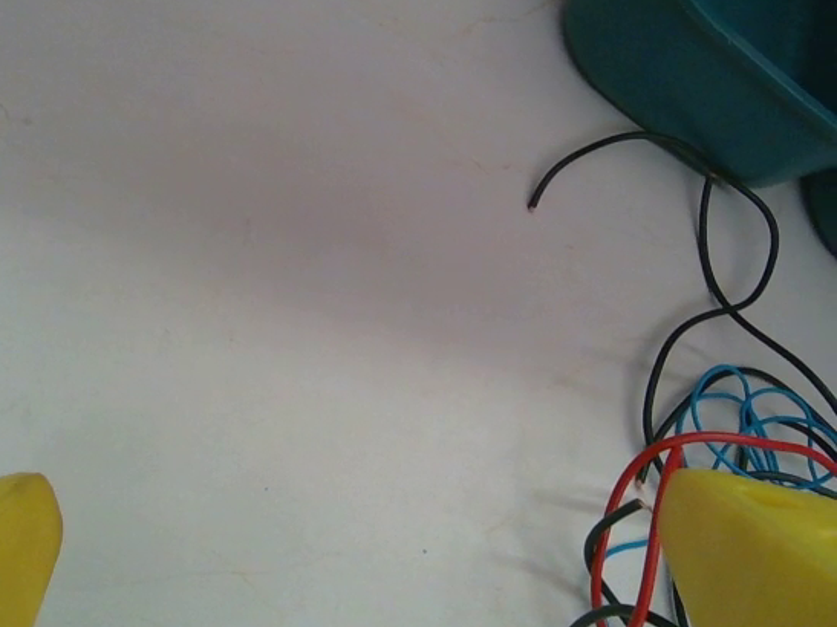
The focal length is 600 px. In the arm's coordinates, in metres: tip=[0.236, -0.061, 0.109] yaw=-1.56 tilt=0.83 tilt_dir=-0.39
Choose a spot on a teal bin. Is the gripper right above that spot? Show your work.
Teal bin: at (700, 20)
Spot straight below the gripper: (232, 486)
Gap right in the image ≈ 0.149 m
Gap up in the image ≈ 0.159 m
Image right, in the arm's axes = (cos(yaw), sin(yaw)) = (cos(-1.56), sin(-1.56)) = (0.011, -1.000)
Image up, in the arm's axes = (-sin(yaw), cos(yaw)) = (1.000, 0.011)
Move = gap right * image right + gap up * image up = 0.149 * (0.011, -1.000) + 0.159 * (1.000, 0.011) = (0.161, -0.147) m
Goal = tip + move = (0.236, -0.061) + (0.161, -0.147) = (0.397, -0.208) m
Length of the move = sqrt(0.161^2 + (-0.147)^2) = 0.218 m
Lined up (within 0.02 m)? 0.218 >= 0.02, so no
